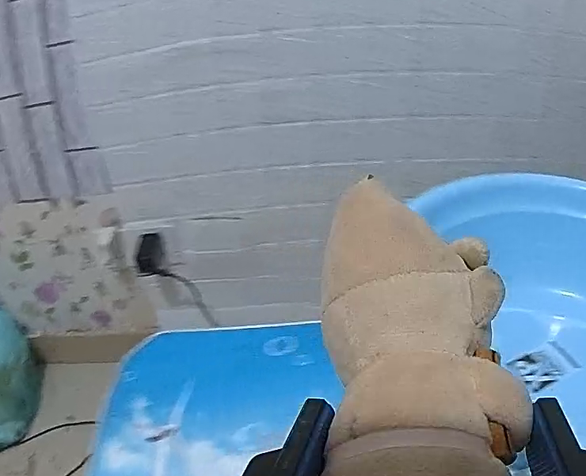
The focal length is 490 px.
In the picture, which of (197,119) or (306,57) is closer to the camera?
(306,57)

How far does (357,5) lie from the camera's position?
64.1cm

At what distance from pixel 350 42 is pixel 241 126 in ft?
0.698

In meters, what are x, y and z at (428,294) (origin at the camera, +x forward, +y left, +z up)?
(0.116, -0.033, -0.014)

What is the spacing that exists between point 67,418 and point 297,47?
91.5 centimetres

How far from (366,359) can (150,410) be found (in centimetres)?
27.4

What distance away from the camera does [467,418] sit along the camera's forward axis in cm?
8.8

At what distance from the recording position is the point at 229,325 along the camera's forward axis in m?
1.025

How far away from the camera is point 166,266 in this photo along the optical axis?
937 mm

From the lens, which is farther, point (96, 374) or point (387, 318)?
point (96, 374)

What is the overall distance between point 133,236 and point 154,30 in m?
0.386

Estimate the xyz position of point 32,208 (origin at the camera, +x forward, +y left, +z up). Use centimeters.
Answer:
(87.6, 53.2, 6.9)

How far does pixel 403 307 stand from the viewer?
11.4 cm

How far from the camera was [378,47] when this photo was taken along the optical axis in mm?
676

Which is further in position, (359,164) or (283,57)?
(359,164)

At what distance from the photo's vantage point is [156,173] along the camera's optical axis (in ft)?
2.699

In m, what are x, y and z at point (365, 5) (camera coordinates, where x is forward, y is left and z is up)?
(0.641, -0.085, 0.335)

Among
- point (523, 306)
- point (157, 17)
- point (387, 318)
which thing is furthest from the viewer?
point (157, 17)

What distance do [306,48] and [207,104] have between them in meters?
0.176

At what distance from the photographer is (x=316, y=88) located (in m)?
0.722

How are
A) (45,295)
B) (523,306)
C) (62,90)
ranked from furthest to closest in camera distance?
(45,295) → (62,90) → (523,306)

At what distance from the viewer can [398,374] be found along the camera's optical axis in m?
0.098

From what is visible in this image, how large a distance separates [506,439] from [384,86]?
68.5 centimetres
